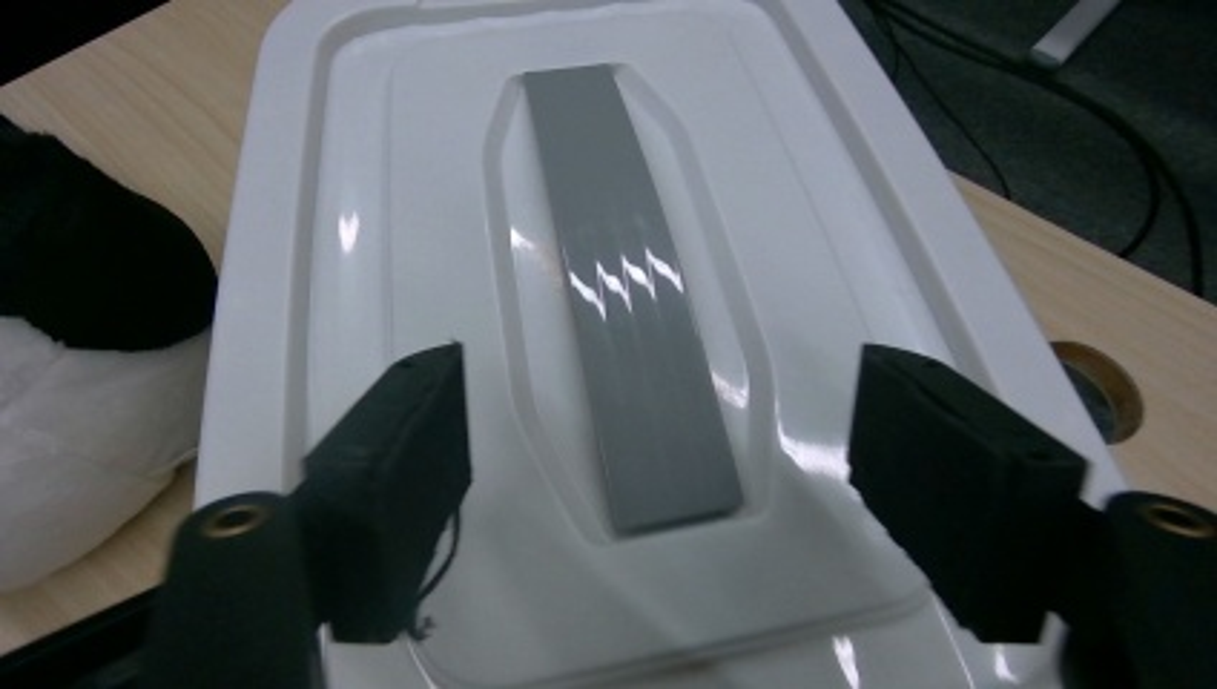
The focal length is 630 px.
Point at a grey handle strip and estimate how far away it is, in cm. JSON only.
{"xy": [589, 185], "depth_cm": 22.4}
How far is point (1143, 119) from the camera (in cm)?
129.8
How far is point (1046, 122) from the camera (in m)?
1.29
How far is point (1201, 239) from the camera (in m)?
1.15
